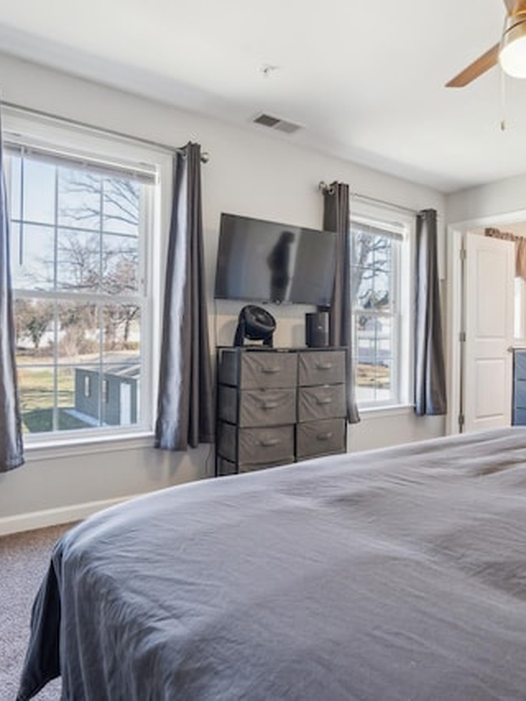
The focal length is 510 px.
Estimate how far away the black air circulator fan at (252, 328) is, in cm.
343.4
